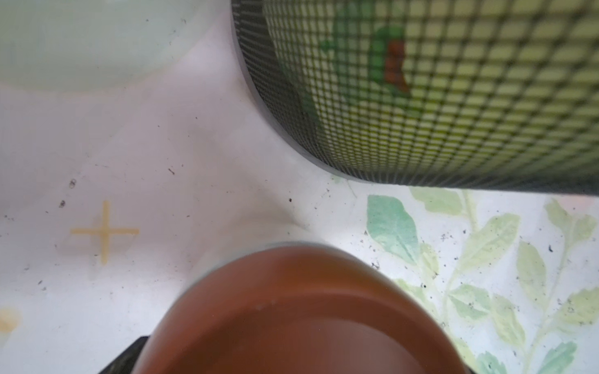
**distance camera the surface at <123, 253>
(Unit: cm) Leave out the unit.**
14.8

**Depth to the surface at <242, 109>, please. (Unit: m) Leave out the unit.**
0.166

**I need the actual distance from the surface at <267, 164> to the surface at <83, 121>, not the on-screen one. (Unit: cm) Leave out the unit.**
10.2

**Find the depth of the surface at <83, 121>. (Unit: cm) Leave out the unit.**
14.6

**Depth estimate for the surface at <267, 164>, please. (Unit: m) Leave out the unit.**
0.168

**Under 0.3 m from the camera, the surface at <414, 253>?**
Yes.

